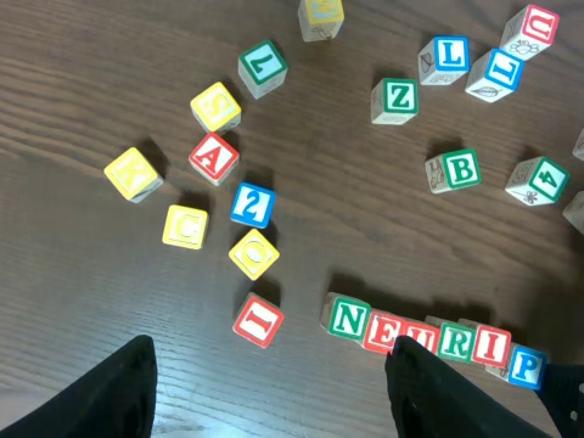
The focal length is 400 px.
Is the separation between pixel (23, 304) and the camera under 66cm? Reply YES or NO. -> YES
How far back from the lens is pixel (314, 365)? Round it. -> Approximately 34cm
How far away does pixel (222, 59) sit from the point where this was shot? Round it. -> Approximately 34cm
